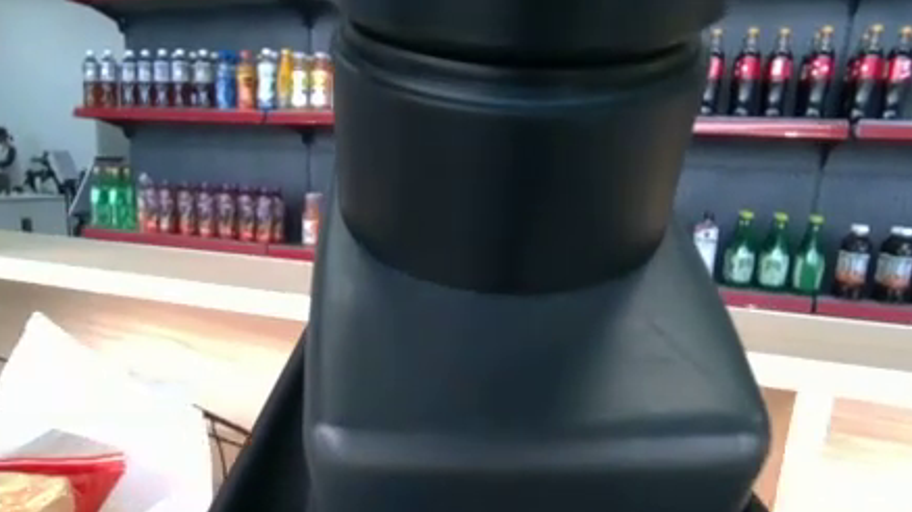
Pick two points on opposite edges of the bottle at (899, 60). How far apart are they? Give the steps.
Real size ≈ 19.2 cm
Endpoints: (895, 116), (903, 27)
Size in pixels = √((903 - 895)² + (116 - 27)²) = 89 px
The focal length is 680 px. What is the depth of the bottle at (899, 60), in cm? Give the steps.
Depth = focal length × real size / size in pixels = 680 × 19.2 / 89 = 146.7 cm
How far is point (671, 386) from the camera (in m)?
0.058
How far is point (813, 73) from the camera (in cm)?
151.9
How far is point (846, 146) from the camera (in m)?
1.638
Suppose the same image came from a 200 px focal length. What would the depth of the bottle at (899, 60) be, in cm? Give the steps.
Depth = focal length × real size / size in pixels = 200 × 19.2 / 89 = 43.1 cm
